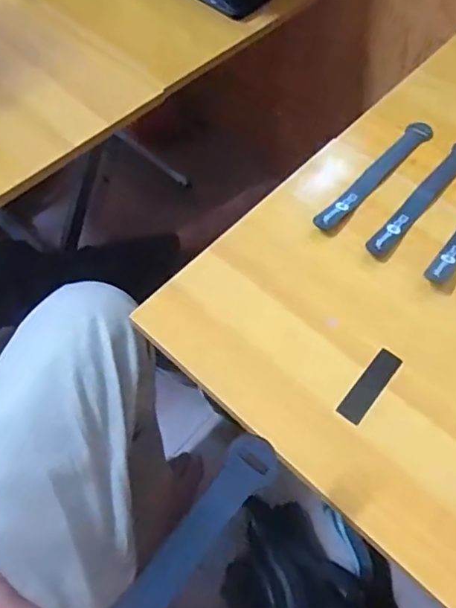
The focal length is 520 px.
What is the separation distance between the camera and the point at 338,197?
520mm

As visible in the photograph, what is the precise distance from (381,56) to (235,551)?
2.555 ft

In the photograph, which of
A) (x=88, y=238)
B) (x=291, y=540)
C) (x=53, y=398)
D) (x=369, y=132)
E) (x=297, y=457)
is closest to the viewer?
(x=297, y=457)

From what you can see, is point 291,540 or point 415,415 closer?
point 415,415

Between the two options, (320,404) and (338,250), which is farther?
(338,250)

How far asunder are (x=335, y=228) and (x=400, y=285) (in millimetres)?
82

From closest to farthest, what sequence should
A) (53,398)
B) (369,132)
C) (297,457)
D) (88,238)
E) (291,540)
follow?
(297,457)
(53,398)
(369,132)
(291,540)
(88,238)

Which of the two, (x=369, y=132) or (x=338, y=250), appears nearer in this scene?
(x=338, y=250)

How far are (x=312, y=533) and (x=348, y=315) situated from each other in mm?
499

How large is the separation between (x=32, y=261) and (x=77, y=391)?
536 millimetres

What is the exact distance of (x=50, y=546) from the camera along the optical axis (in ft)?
1.44

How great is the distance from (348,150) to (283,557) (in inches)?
23.37

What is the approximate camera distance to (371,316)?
460mm

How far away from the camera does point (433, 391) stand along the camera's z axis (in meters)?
0.42

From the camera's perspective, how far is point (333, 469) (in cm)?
40.1

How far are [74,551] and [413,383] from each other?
0.31 m

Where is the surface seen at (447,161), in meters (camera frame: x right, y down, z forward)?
(0.233, -0.151, 0.547)

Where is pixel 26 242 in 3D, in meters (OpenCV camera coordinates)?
(-0.351, -0.108, 0.908)

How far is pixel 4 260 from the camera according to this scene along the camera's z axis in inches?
35.14

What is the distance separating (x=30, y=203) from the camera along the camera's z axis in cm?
87.4

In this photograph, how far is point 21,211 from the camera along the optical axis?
870 mm

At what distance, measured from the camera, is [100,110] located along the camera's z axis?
2.271 ft

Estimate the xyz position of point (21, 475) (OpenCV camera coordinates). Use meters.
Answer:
(-0.168, 0.139, 0.438)
